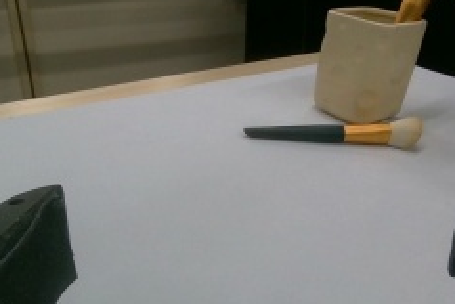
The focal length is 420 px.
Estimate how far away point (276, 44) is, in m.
1.505
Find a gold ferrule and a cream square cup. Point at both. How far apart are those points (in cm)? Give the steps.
Gold ferrule: at (373, 134), depth: about 40.6 cm
Cream square cup: at (371, 46), depth: about 40.3 cm
Difference in the image plane: about 8.6 cm
Depth difference = 40.6 - 40.3 = 0.3 cm
Total distance = sqrt(difference in the image plane^2 + depth difference^2) = sqrt(8.6^2 + 0.3^2) = 8.6 cm
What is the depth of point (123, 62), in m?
1.644
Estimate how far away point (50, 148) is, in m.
0.371
